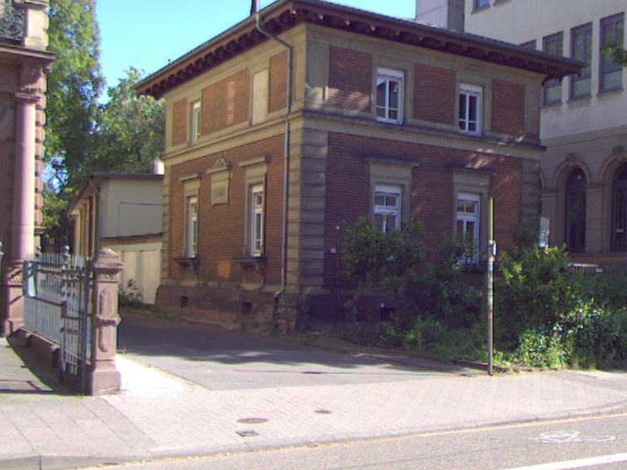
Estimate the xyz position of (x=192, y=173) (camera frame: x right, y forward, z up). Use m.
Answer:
(-3.62, 24.82, 1.75)

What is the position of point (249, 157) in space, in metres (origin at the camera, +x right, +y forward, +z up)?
(-1.61, 21.05, 1.90)

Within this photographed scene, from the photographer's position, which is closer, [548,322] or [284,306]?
[548,322]

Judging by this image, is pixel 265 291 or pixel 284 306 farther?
pixel 265 291

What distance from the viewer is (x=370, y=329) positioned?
17424 millimetres

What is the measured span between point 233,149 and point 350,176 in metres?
4.08

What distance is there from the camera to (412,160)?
2049 cm

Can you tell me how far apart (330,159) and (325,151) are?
238 mm

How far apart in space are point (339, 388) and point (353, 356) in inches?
139

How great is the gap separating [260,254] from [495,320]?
295 inches

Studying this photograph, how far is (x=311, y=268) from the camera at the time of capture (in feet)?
62.9

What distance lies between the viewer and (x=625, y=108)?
26955mm

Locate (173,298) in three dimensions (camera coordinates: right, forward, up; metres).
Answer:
(-4.37, 25.57, -1.92)

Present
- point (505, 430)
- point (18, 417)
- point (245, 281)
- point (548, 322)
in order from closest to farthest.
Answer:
point (18, 417) < point (505, 430) < point (548, 322) < point (245, 281)

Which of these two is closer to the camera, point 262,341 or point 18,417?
point 18,417

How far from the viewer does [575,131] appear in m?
28.8

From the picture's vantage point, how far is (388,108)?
22355mm

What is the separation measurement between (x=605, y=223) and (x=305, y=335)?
14926 millimetres

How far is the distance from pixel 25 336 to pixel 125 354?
2067 millimetres

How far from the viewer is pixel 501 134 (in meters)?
22.1

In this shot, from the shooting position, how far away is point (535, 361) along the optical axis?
1349cm

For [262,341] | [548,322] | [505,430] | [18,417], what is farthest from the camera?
[262,341]

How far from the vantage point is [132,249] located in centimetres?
2969
